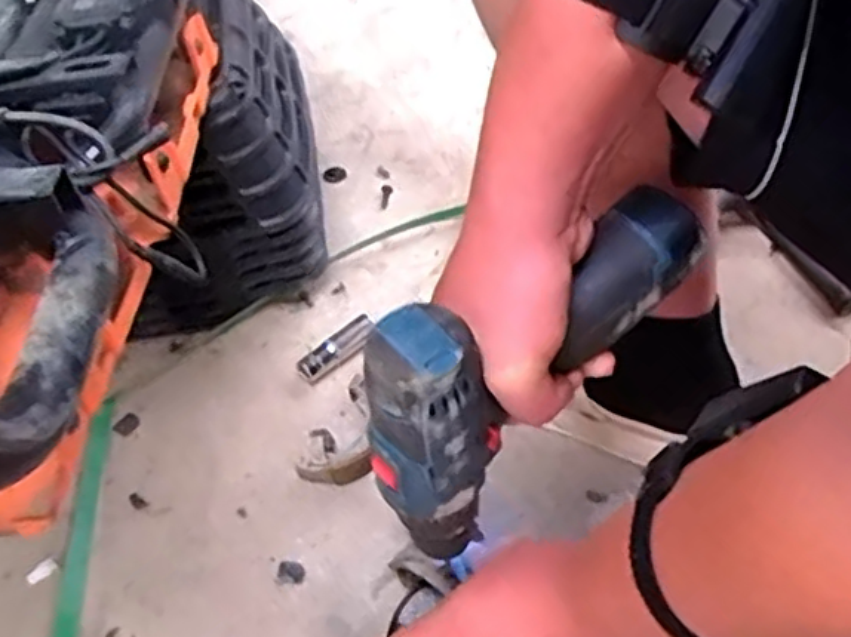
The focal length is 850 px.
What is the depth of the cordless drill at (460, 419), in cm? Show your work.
Opposite edges: (668, 193), (403, 525)
True span ~ 21.2 cm
Apparent span = sqrt((668 - 403)**2 + (525 - 193)**2) = 425 px
Distance = focal length * true span / apparent span = 850 * 21.2 / 425 = 42.4 cm
